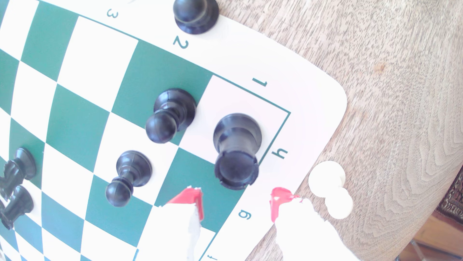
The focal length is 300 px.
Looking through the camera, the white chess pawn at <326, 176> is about 135 mm away.
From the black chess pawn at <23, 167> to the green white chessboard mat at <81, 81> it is 69 mm.
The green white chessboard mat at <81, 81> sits 123 mm from the camera.
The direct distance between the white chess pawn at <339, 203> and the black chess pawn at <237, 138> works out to 50 mm.
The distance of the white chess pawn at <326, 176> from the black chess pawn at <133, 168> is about 90 mm.
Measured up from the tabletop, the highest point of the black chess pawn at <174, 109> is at 30 mm.
